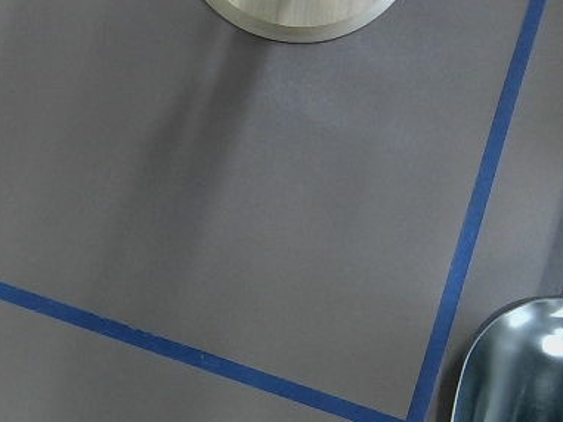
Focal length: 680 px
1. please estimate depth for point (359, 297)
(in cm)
40.1
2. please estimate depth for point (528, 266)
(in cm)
41.3
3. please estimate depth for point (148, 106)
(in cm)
41.1
